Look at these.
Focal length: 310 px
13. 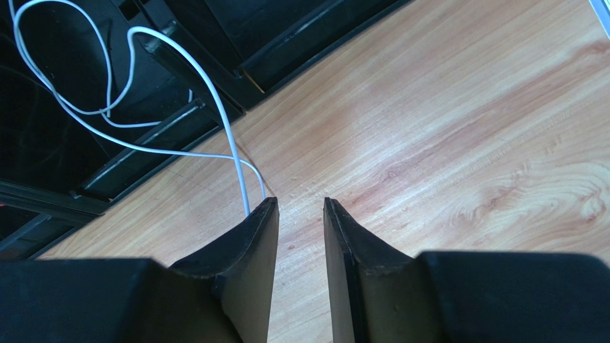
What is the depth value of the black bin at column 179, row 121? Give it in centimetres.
17.1cm
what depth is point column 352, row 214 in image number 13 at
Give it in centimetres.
21.8cm
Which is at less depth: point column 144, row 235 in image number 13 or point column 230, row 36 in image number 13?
point column 230, row 36 in image number 13
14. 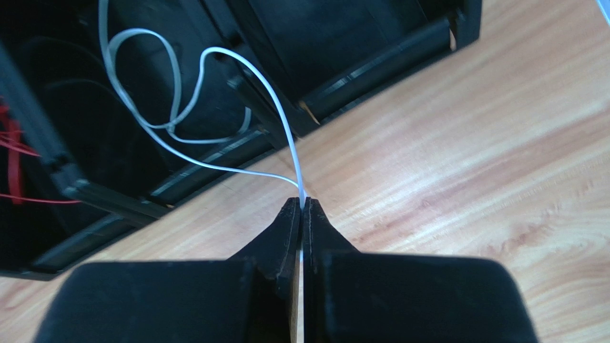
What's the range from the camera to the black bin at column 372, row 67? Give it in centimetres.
17.2cm
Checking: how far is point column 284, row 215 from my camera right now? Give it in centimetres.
11.8cm
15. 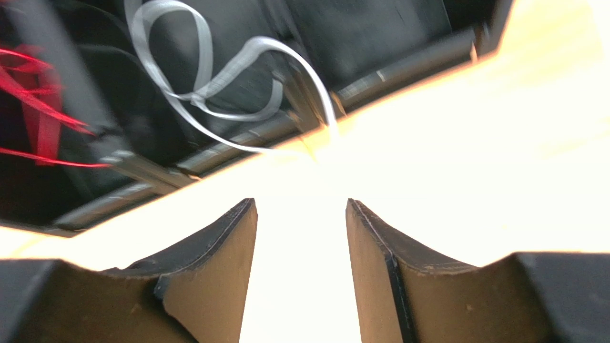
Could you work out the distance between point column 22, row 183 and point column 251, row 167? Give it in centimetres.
17.9cm
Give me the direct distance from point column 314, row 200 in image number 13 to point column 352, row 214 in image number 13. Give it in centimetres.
2.9cm
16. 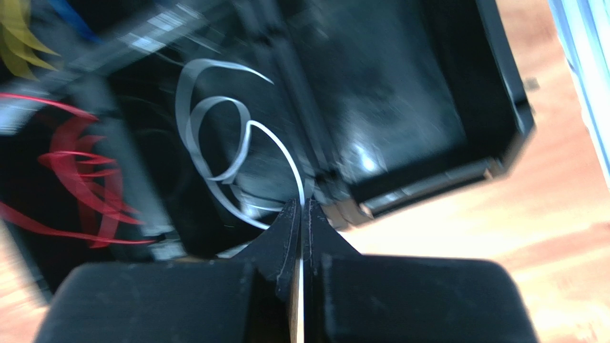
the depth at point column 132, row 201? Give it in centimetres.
20.9cm
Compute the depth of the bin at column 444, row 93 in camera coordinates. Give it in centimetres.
24.4cm
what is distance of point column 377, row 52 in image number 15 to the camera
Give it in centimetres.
22.9cm
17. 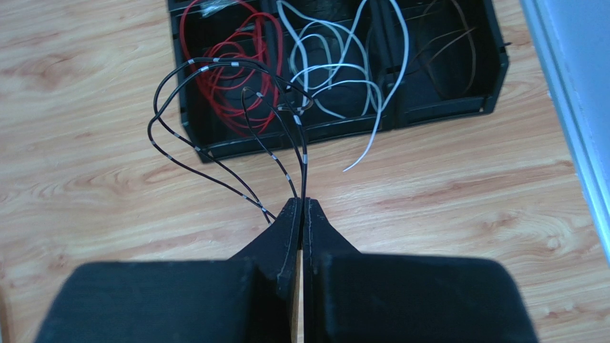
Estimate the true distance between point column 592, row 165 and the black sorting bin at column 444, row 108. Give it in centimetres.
22.2cm
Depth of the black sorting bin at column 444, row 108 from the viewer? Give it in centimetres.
36.2cm
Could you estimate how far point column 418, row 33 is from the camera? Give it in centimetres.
41.4cm
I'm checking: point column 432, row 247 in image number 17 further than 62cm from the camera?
no
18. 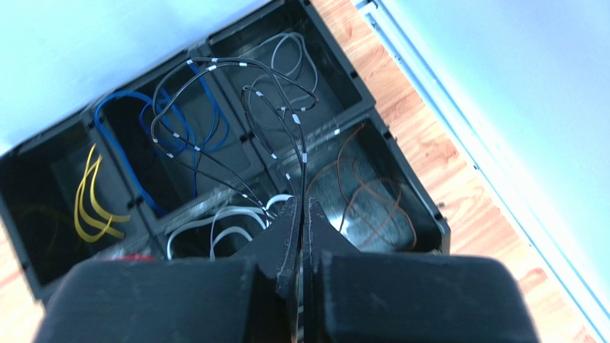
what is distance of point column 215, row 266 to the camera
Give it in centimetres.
3.4cm
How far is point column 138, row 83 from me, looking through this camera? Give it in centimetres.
33.6cm
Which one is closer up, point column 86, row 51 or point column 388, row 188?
point column 86, row 51
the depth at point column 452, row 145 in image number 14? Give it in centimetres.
21.5cm
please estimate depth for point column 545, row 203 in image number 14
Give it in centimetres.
21.1cm
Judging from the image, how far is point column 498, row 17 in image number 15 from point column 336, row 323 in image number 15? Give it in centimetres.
27.6cm
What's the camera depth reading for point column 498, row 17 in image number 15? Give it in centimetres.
16.9cm
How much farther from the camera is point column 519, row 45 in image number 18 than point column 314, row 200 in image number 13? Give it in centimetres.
7.7cm
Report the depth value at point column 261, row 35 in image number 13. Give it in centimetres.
19.7cm
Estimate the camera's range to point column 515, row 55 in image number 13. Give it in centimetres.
18.7cm
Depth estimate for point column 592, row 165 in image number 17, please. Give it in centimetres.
39.4cm
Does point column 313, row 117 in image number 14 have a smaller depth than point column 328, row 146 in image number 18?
yes
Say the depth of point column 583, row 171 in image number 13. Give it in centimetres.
19.7cm
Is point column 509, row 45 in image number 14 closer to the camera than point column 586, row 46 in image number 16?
yes
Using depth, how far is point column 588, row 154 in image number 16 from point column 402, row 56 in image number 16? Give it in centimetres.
16.8cm
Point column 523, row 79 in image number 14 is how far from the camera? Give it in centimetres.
20.1cm
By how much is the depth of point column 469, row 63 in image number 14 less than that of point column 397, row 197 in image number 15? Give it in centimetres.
5.2cm
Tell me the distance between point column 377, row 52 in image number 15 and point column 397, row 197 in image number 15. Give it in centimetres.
11.6cm
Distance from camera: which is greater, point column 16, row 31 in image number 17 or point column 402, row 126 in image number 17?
point column 16, row 31 in image number 17
